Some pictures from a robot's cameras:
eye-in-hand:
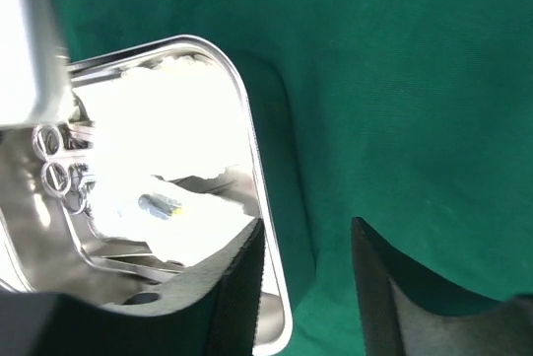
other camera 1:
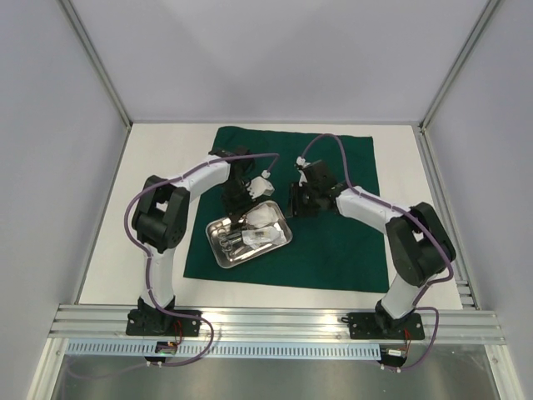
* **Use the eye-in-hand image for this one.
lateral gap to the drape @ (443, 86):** Right by 0.057 m.
